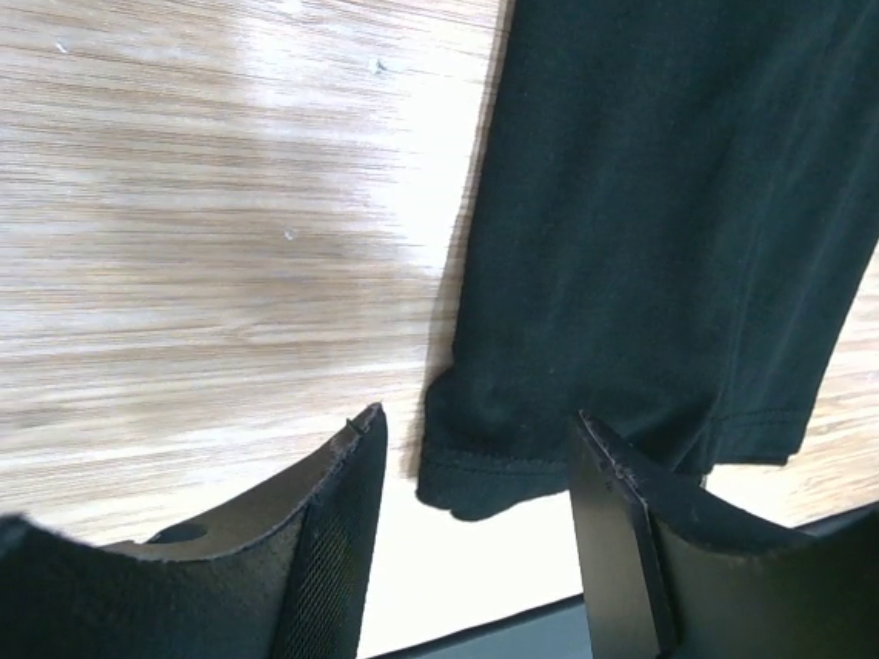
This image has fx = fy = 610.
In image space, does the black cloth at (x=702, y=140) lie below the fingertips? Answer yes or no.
No.
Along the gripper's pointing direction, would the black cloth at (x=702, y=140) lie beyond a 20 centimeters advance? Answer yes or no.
No.
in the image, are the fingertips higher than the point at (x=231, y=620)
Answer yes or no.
Yes.
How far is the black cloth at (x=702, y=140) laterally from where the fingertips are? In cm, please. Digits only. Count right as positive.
+6.7
